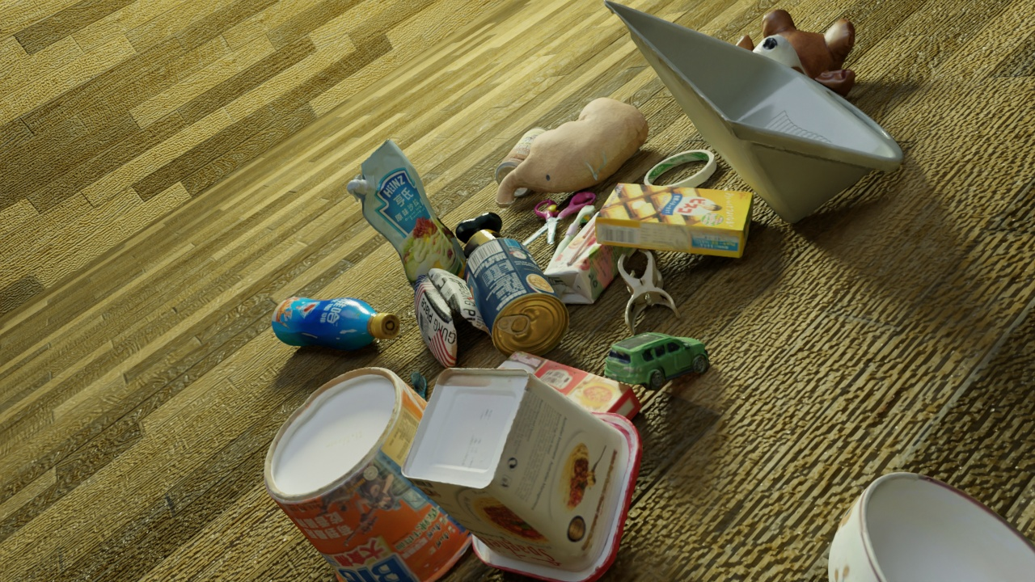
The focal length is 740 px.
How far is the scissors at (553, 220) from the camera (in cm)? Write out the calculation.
Edges: (579, 191), (525, 245)
Real size across the line of sight ~ 9.5 cm
Size in pixels = sqrt((579 - 525)**2 + (245 - 191)**2) = 76 px
Depth = focal length * real size / size in pixels = 740 * 9.5 / 76 = 92.5 cm
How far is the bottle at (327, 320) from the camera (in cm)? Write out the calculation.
Edges: (271, 323), (400, 325)
Real size across the line of sight ~ 15.8 cm
Size in pixels = sqrt((400 - 271)**2 + (325 - 323)**2) = 129 px
Depth = focal length * real size / size in pixels = 740 * 15.8 / 129 = 90.6 cm
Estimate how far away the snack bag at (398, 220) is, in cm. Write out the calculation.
Edges: (380, 146), (459, 275)
Real size across the line of sight ~ 18.2 cm
Size in pixels = sqrt((459 - 380)**2 + (275 - 146)**2) = 151 px
Depth = focal length * real size / size in pixels = 740 * 18.2 / 151 = 89.2 cm
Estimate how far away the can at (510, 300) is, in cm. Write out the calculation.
Edges: (481, 229), (543, 354)
Real size across the line of sight ~ 13.7 cm
Size in pixels = sqrt((543 - 481)**2 + (354 - 229)**2) = 140 px
Depth = focal length * real size / size in pixels = 740 * 13.7 / 140 = 72.4 cm
